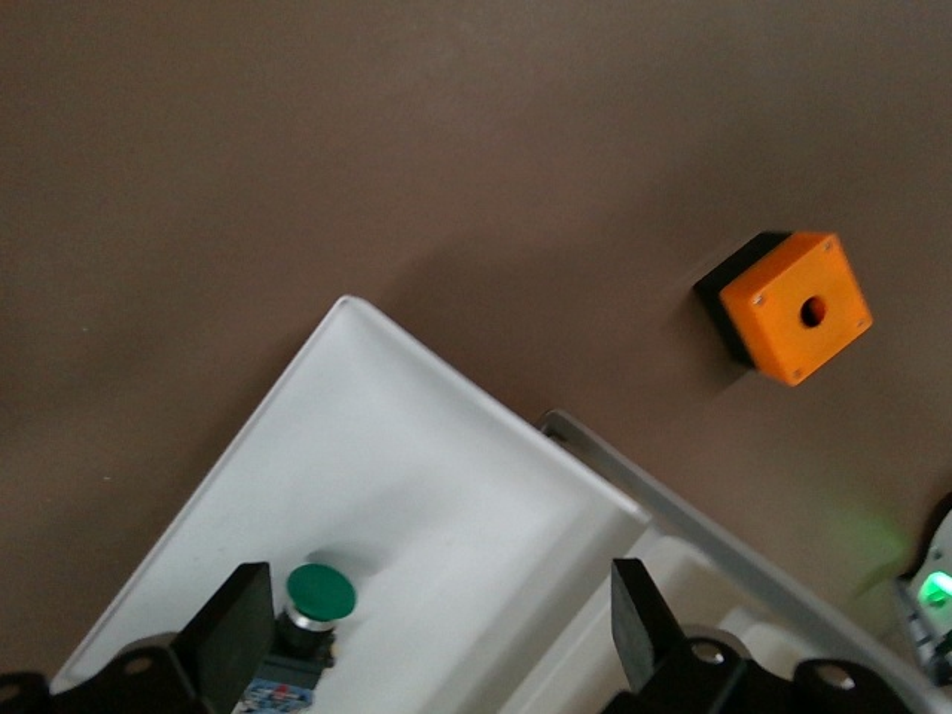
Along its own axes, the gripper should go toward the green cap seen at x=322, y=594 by 0.070 metres to the left and 0.078 metres down.
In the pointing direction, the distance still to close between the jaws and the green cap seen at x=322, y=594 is 0.128 metres.
